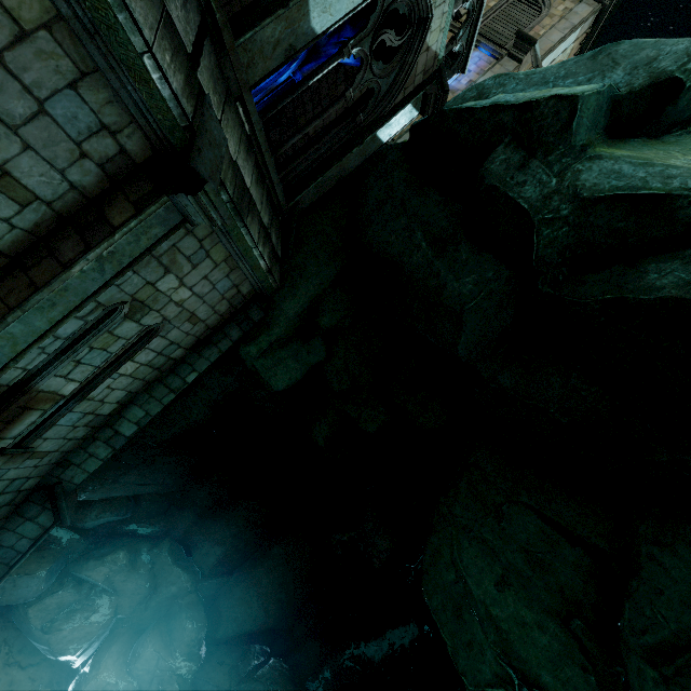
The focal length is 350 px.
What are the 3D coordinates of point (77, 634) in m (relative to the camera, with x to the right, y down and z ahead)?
(-9.57, 10.30, 12.32)

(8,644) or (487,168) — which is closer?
(487,168)

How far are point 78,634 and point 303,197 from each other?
16.8m

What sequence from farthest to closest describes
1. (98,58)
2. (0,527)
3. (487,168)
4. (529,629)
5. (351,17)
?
(351,17) → (0,527) → (529,629) → (487,168) → (98,58)

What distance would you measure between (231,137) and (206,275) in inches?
91.3

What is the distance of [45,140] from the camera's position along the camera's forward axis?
325 centimetres

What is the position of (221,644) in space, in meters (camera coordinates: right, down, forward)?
(-5.19, 12.54, 14.51)

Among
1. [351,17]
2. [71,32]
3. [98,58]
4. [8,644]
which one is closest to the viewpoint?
[71,32]

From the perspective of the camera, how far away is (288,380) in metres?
8.59

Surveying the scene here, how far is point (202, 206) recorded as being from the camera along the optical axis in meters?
4.02

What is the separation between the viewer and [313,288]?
7973mm

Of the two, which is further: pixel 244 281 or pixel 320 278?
pixel 320 278

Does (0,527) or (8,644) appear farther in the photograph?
(8,644)

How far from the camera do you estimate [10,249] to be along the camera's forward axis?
3.67 m

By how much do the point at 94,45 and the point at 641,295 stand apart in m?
6.15

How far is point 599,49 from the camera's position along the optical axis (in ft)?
18.3

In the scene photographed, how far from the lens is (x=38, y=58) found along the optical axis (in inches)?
112

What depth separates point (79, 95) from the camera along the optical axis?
3.20 m

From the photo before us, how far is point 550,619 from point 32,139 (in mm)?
9325

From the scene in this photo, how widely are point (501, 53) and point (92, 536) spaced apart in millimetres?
24571

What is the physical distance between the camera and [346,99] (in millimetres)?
7121

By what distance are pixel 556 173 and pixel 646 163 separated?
3.16 feet

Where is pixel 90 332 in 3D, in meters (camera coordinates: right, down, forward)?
(-3.91, -0.21, 5.30)
